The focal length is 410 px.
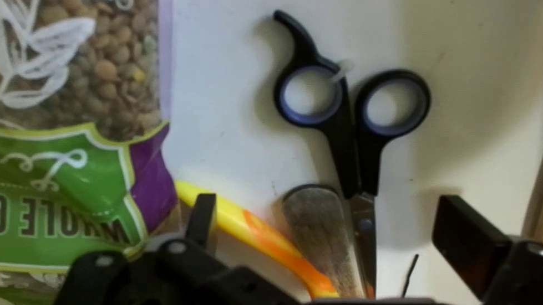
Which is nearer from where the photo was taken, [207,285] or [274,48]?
[207,285]

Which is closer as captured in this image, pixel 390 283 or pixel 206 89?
pixel 206 89

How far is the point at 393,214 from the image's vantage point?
0.637 feet

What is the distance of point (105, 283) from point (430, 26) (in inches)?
5.31

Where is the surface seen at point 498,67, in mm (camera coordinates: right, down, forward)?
(84, -31, 158)

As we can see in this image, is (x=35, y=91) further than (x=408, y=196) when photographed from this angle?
No

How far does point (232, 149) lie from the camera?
0.178 meters

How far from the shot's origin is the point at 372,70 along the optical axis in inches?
6.26

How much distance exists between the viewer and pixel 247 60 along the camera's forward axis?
15.7cm

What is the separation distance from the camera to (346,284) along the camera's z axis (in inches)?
8.17

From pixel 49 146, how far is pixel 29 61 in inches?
0.98

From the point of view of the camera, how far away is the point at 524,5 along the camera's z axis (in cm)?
14.6

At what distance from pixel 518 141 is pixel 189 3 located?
141 mm

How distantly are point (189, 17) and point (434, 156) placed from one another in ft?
0.379

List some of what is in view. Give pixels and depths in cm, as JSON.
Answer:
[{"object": "yellow-orange handle", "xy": [239, 221], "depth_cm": 17.4}, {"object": "black-handled scissors", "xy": [343, 153], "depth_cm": 17.3}]

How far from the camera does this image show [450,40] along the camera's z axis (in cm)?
15.3

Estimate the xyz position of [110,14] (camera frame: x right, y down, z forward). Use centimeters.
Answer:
(-4.3, -3.7, 10.6)

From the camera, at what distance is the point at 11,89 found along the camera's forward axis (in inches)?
4.07
